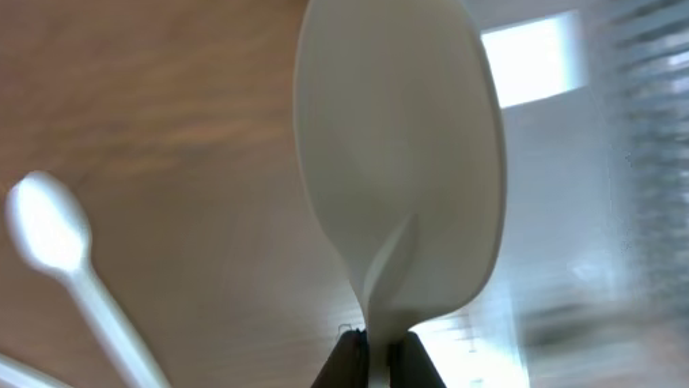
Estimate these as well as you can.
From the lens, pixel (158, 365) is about 31.0 centimeters away.
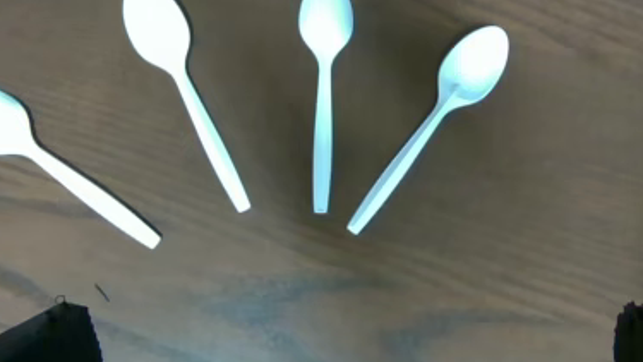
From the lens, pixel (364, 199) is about 35.5 centimeters away.
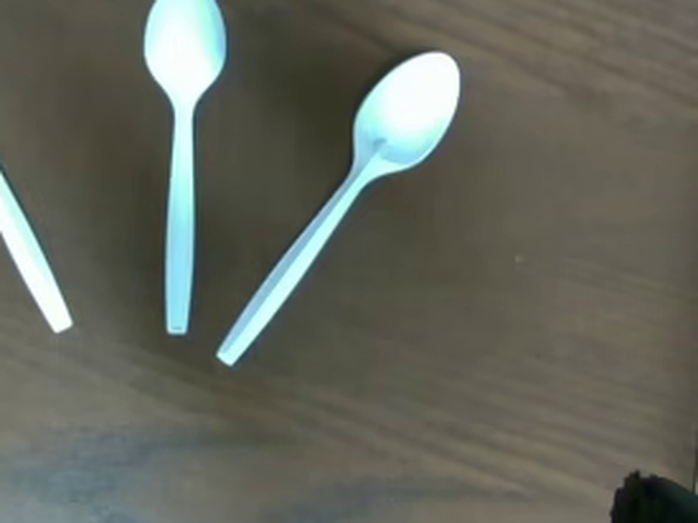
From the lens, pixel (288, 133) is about 37.1 centimeters away.
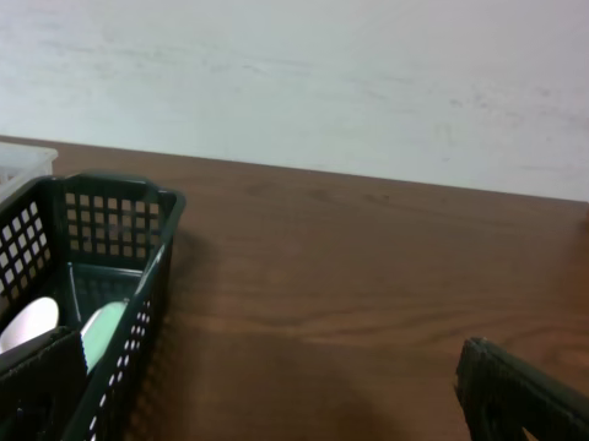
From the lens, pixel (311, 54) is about 53.9 centimeters away.
